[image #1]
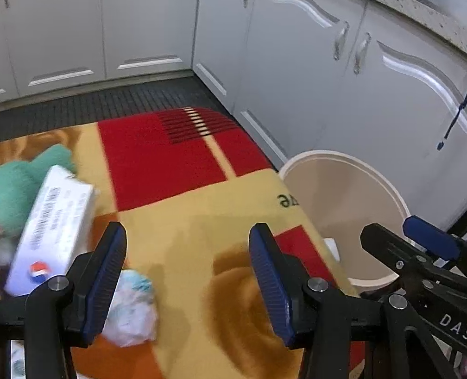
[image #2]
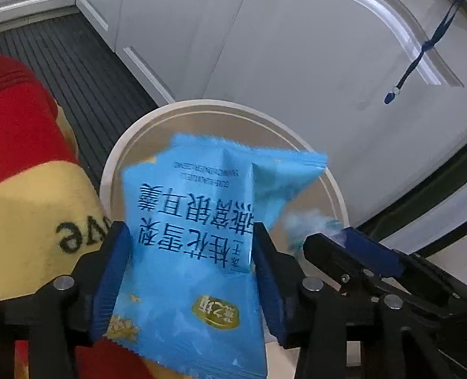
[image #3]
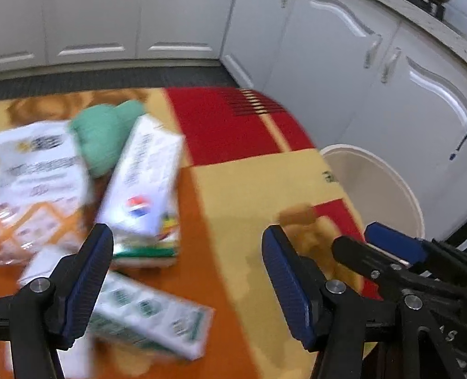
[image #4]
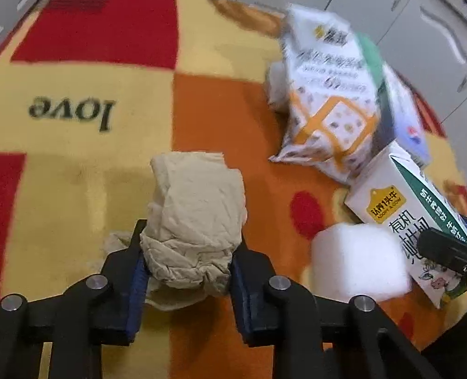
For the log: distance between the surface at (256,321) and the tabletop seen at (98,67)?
7.3 inches
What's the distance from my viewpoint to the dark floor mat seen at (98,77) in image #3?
47.0 inches
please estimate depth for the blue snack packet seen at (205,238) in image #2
4.4 inches
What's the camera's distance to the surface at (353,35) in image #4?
7.9 inches
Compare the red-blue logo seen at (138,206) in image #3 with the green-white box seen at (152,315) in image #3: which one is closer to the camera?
The green-white box
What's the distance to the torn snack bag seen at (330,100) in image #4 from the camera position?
7.4 inches
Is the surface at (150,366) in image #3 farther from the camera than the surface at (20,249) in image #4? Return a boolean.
True
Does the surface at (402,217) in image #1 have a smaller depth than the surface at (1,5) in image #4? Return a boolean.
True
